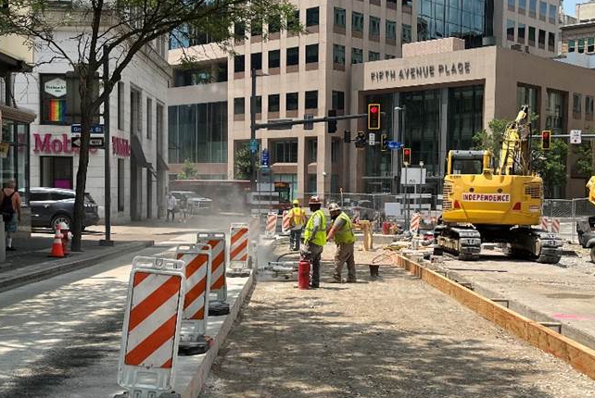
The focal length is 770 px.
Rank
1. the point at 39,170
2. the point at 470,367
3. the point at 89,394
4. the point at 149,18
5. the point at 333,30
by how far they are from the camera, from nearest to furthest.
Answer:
the point at 89,394
the point at 470,367
the point at 149,18
the point at 39,170
the point at 333,30

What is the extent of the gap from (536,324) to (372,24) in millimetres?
65795

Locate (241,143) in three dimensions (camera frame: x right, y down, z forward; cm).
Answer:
(-572, -567, 7849)

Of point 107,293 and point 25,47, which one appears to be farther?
point 25,47

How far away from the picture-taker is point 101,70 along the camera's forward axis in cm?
3902

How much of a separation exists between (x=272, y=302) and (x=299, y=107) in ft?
196

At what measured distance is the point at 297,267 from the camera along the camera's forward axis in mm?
17511

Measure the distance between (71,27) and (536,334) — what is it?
32.4 metres

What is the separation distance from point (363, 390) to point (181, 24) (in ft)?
51.0

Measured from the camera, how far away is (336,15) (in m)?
69.1

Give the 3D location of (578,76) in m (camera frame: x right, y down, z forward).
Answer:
(27.60, -12.05, 74.29)

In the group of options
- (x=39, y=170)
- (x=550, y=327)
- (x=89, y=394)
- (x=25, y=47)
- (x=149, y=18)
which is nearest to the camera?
(x=89, y=394)

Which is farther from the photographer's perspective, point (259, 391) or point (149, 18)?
point (149, 18)

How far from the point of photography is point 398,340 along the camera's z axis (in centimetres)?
975

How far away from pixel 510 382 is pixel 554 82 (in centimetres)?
6830

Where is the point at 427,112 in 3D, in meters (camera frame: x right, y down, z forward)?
(12.09, -8.05, 70.64)

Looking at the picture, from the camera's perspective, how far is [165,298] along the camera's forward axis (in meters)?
5.58

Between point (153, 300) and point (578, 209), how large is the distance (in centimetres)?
4404

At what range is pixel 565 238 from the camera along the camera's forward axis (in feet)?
108

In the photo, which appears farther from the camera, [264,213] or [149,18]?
[264,213]

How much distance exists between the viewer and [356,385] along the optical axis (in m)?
7.30

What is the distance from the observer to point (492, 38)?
75696 millimetres

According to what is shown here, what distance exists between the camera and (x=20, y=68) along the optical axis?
2547 centimetres
